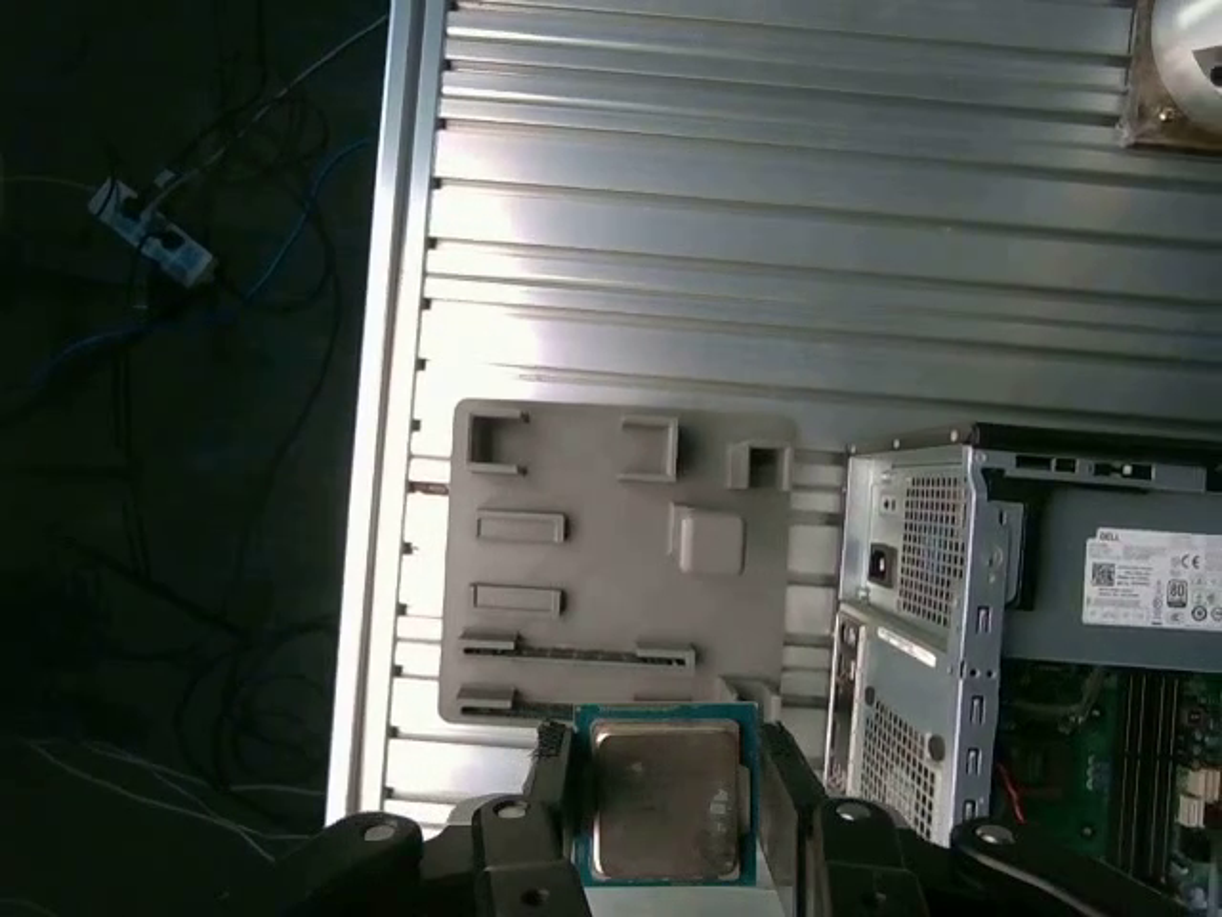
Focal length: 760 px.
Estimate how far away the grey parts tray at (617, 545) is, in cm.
48.3
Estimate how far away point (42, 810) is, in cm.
132.8
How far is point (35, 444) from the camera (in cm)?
131.3
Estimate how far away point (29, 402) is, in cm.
131.2
